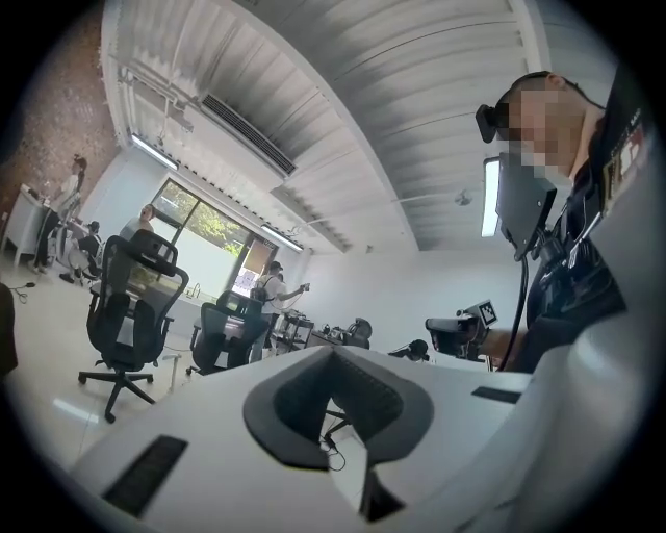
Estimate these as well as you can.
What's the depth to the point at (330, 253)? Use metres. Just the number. 5.76
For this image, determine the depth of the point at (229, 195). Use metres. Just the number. 3.94
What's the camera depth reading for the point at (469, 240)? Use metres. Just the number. 2.99
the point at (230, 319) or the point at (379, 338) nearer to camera point at (230, 319)
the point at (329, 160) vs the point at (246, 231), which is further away point at (246, 231)
